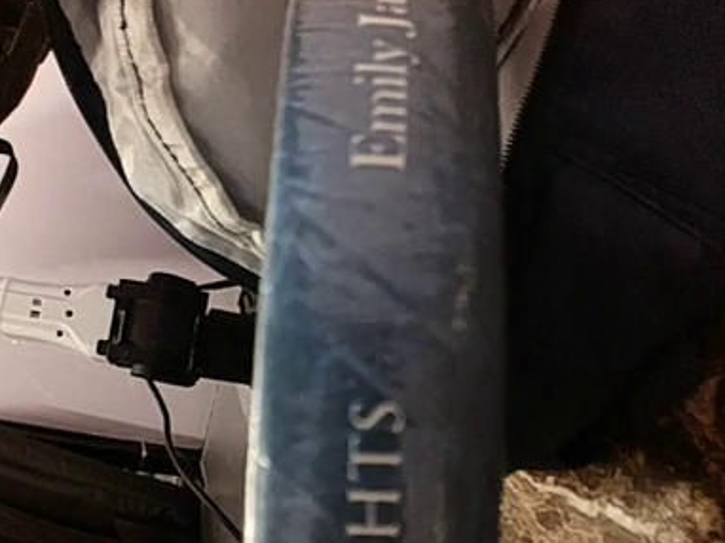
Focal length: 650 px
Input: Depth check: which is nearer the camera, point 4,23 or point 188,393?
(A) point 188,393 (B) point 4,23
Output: B
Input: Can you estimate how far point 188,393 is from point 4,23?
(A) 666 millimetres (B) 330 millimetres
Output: A
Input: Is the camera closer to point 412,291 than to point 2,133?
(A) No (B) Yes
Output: B
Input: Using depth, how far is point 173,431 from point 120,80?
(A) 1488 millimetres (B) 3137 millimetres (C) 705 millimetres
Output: C
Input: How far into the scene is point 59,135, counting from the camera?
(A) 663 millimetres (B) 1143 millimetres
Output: A
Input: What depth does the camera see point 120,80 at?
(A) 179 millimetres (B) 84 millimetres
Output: A
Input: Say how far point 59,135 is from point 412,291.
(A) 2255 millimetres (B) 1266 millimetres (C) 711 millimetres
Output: C
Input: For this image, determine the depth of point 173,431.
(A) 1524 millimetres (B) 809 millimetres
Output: B
